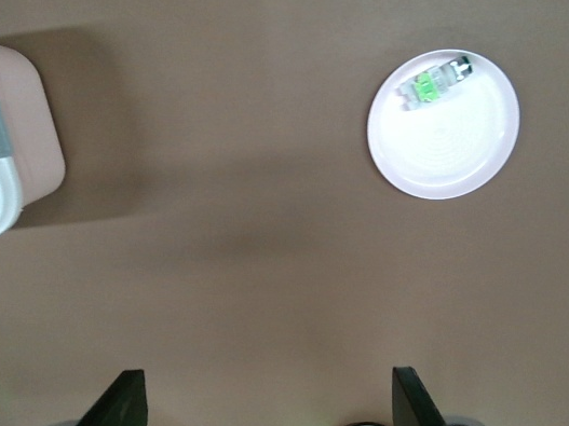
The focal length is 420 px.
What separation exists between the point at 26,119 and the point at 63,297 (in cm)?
29.1

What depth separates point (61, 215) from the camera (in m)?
0.627

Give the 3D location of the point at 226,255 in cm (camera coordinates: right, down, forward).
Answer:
(-8.6, 6.2, 61.8)

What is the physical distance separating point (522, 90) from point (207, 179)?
1.390 feet

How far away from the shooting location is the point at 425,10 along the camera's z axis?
1.640 feet

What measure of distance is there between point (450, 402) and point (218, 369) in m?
0.378

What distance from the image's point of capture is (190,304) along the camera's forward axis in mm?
648

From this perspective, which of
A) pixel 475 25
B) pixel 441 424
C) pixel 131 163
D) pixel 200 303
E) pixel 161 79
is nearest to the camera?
pixel 441 424

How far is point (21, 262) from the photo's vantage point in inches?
25.83

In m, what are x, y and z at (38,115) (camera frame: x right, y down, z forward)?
(-0.318, -0.125, 0.548)

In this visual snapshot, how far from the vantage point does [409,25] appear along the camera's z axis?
506mm

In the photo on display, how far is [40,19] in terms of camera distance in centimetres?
55.1

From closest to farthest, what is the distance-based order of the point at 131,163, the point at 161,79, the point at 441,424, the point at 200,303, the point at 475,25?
the point at 441,424 → the point at 475,25 → the point at 161,79 → the point at 131,163 → the point at 200,303

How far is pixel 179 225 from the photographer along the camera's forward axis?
61.2cm

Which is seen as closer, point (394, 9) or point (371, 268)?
point (394, 9)

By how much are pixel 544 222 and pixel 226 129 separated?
0.451 meters

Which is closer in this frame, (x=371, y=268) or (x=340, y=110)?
(x=340, y=110)

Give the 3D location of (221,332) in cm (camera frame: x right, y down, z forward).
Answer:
(-9.8, 18.9, 65.6)

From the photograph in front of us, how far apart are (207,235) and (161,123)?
0.553 feet

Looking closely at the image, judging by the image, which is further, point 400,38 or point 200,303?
point 200,303

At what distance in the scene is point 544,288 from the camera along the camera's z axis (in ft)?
1.908

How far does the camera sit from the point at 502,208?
1.824 ft

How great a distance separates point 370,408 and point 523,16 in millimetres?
600
